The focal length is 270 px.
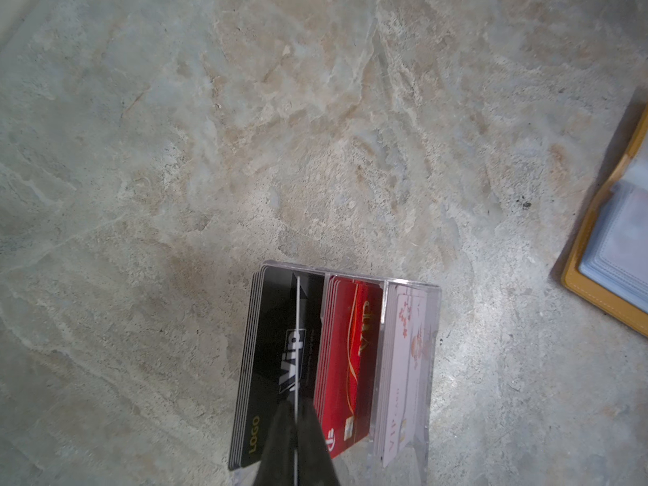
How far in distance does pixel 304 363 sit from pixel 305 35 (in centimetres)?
22.5

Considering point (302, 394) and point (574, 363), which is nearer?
point (302, 394)

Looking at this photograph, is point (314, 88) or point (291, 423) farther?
point (314, 88)

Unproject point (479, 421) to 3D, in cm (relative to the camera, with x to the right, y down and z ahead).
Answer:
(11.0, 11.9, 19.9)

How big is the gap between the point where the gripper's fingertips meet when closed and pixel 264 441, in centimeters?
4.8

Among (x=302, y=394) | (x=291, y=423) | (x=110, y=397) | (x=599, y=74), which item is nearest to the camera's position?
(x=291, y=423)

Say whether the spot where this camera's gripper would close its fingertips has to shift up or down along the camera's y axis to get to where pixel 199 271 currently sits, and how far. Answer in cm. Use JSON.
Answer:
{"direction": "up", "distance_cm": 3.7}

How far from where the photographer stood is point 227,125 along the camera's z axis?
0.204 metres

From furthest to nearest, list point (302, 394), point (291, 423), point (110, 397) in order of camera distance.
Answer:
1. point (110, 397)
2. point (302, 394)
3. point (291, 423)

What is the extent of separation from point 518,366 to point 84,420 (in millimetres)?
311

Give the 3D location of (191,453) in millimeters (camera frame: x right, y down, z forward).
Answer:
(-92, 137, 172)

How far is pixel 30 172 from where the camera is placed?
0.599 ft

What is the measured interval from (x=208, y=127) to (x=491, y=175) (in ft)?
0.711

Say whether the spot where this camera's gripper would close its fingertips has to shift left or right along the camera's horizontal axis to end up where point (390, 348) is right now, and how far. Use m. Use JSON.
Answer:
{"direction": "right", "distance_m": 0.046}

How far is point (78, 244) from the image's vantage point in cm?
18.0

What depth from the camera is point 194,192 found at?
195 mm

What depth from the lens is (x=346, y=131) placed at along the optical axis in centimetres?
21.4

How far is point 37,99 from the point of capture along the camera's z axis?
0.623ft

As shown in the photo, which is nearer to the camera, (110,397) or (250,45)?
(110,397)

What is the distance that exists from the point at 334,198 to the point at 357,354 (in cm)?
10.5

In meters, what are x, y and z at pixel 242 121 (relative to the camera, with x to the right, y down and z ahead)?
(-0.063, -0.086, 0.205)

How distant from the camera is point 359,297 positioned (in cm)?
15.4

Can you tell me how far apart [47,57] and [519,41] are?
0.366m

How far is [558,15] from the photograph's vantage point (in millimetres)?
244

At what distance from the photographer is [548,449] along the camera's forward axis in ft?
0.666

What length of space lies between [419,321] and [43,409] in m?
0.267

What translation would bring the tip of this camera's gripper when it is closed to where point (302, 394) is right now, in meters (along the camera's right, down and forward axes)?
(0.000, 0.017, 0.044)
